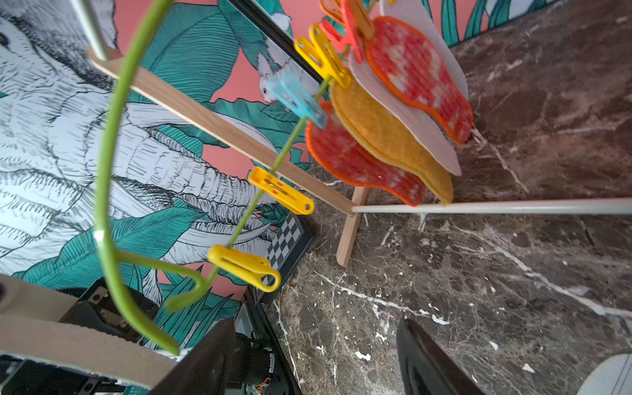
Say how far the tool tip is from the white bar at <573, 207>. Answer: 11.1in
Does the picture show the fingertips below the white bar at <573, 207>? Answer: yes
